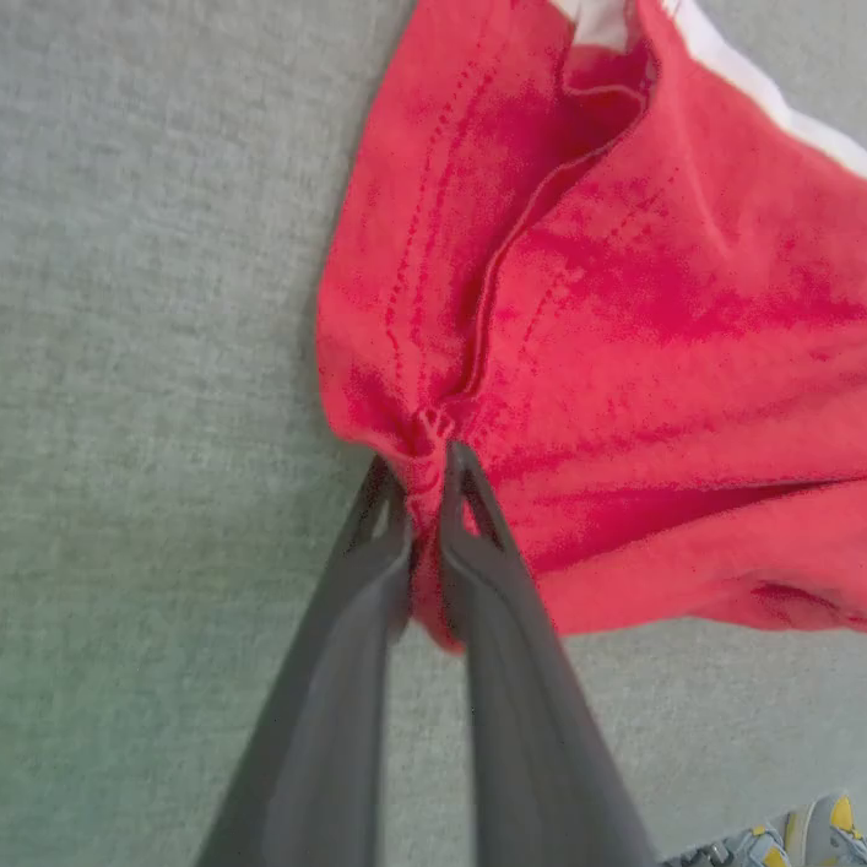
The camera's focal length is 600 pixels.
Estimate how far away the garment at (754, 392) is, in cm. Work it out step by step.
Actual size ≈ 15.0 cm
Opposite edges: (754, 66), (754, 626)
Apparent size = 626 − 66 = 560 px
Depth = focal length × actual size ÷ apparent size = 600 × 15.0 ÷ 560 = 16.1 cm
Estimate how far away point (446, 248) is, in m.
0.117
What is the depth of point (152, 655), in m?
0.099
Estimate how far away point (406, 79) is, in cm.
10.5
